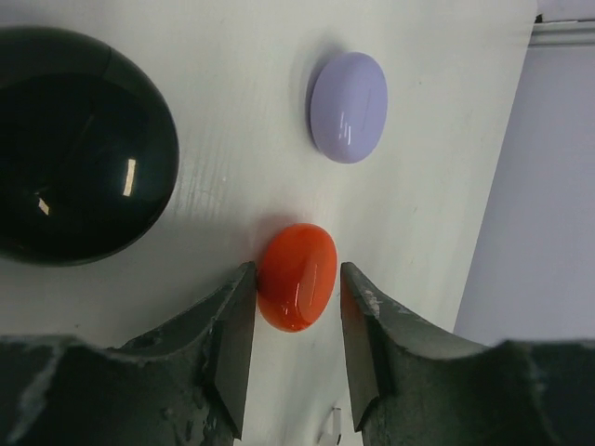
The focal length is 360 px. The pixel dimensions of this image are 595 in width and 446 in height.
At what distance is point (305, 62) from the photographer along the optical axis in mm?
149

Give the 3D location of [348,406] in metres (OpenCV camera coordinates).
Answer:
(0.037, 0.153, 0.299)

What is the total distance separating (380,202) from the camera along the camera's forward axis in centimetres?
24.9

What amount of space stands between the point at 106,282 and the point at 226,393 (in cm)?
4.9

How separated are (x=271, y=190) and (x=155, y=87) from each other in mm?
74

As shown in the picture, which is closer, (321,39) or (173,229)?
(173,229)

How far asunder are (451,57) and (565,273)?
0.523 meters

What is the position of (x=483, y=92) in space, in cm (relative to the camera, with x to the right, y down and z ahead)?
(21.2, -15.3, 42.2)

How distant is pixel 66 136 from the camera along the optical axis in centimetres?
7.0

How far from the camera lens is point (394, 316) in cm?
9.1

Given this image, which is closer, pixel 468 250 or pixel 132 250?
pixel 132 250

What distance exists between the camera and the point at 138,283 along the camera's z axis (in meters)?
0.111

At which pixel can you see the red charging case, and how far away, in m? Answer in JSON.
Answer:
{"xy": [297, 289], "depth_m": 0.145}

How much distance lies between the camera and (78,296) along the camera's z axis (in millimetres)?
97

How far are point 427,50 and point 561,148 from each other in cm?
52.1

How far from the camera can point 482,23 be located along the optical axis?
0.348 meters

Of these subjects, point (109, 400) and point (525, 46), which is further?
point (525, 46)

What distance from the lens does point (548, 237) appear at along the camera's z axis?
640mm
